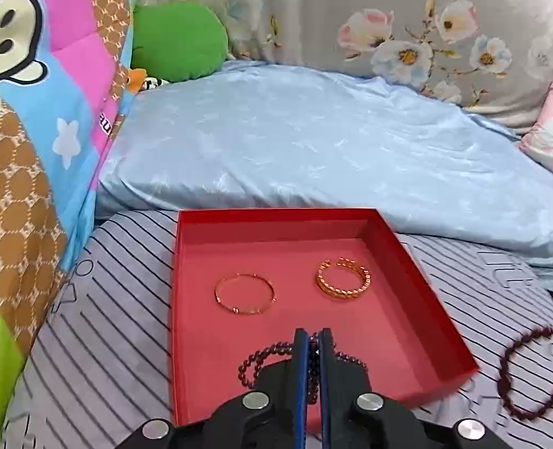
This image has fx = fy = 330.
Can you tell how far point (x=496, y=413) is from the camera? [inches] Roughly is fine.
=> 9 inches
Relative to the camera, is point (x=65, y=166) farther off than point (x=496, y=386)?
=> yep
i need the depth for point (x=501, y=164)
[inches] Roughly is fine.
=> 29 inches
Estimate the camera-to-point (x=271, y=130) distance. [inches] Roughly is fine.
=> 23 inches
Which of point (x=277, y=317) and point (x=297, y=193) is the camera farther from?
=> point (x=297, y=193)
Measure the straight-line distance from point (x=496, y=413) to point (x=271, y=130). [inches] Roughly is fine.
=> 22 inches
